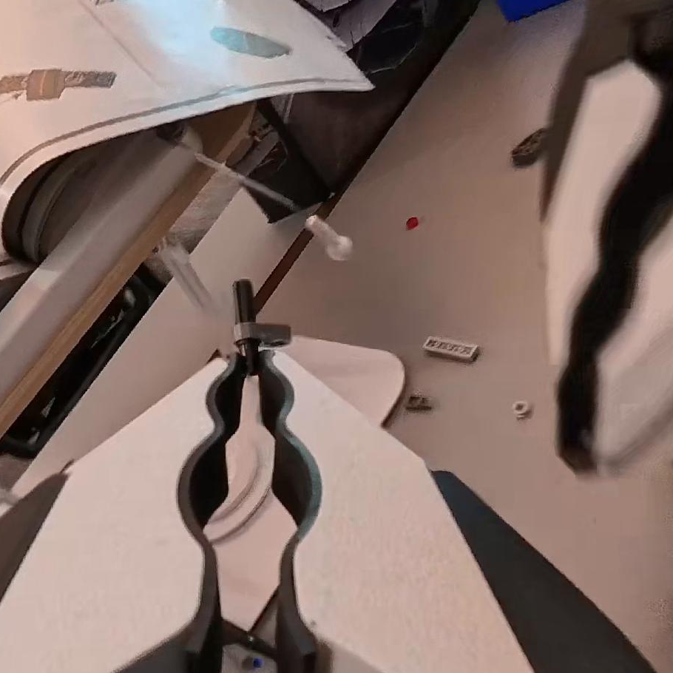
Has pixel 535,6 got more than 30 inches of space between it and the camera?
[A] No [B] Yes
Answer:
[A]
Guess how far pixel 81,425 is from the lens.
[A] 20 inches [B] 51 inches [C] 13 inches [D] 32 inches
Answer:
[A]
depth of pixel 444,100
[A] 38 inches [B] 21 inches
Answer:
[B]
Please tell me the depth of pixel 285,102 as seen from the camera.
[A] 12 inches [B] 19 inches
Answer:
[B]
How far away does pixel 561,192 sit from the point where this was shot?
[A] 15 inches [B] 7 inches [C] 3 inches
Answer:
[B]
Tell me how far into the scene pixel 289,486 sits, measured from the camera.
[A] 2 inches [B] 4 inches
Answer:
[B]
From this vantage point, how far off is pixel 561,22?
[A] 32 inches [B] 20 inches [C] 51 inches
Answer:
[B]
